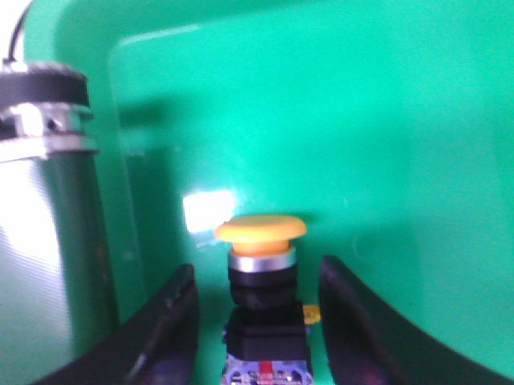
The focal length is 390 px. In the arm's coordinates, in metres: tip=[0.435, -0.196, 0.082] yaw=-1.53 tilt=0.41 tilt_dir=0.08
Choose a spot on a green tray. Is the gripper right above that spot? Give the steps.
Green tray: at (357, 118)
Where the gripper would land: (265, 271)
Offset right in the picture ~ 0.044 m
Offset up in the picture ~ 0.065 m
Picture right, in the arm's axes = (cos(yaw), sin(yaw)) = (cos(-1.53), sin(-1.53)) = (0.041, -0.999)
Picture up, in the arm's axes = (-sin(yaw), cos(yaw)) = (0.999, 0.041)
Move = offset right * picture right + offset up * picture up = 0.044 * (0.041, -0.999) + 0.065 * (0.999, 0.041) = (0.067, -0.041) m
Target = tip + move = (0.435, -0.196) + (0.067, -0.041) = (0.502, -0.237) m
Distance to move = sqrt(0.067**2 + (-0.041)**2) = 0.079 m
Lined up (within 0.02 m)? 0.079 >= 0.02, so no
